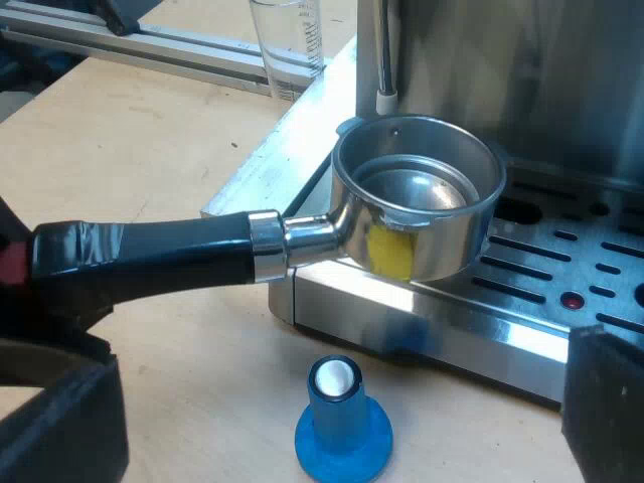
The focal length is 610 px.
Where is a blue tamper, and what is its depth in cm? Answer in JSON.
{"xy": [342, 419], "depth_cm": 27.7}
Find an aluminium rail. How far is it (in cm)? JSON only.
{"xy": [151, 40], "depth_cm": 57.7}
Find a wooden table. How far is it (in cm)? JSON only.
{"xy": [151, 151], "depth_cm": 51.1}
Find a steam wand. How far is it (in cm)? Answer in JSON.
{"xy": [382, 60], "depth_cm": 36.0}
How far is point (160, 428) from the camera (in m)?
0.342
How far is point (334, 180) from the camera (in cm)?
21.1
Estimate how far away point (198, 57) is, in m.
0.555
